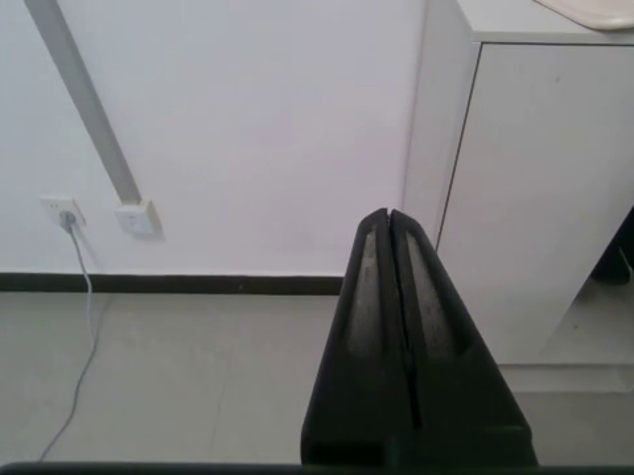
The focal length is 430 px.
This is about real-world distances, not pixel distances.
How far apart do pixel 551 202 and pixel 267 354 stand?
1.901 feet

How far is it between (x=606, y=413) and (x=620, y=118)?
624 millimetres

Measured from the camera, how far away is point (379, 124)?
632mm

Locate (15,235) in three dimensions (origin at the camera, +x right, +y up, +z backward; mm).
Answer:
(-552, 3, -824)

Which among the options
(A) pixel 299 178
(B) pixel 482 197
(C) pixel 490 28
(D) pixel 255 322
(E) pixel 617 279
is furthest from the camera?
(D) pixel 255 322

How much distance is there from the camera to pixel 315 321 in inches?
33.94

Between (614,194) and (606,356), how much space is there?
395mm

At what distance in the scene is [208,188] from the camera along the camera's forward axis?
0.729 m

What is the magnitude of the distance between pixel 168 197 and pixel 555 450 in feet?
2.601

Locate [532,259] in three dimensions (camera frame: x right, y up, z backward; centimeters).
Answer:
(25.7, -2.6, -49.0)

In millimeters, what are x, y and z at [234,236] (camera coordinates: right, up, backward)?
(-152, 1, -804)

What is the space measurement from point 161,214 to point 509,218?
22.78 inches

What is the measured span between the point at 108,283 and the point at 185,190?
1.022ft

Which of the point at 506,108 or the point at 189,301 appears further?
the point at 189,301

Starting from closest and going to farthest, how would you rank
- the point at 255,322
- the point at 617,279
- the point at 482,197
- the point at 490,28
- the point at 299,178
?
1. the point at 490,28
2. the point at 482,197
3. the point at 617,279
4. the point at 299,178
5. the point at 255,322

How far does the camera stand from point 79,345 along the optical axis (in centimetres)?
84.7

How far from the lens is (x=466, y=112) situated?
36.0cm

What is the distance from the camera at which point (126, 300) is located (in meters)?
0.907

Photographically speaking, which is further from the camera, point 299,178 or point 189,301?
point 189,301

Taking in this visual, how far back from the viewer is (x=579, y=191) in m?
0.417

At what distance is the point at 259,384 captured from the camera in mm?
782

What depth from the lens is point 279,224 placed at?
0.778m

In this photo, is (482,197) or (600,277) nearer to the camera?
(482,197)
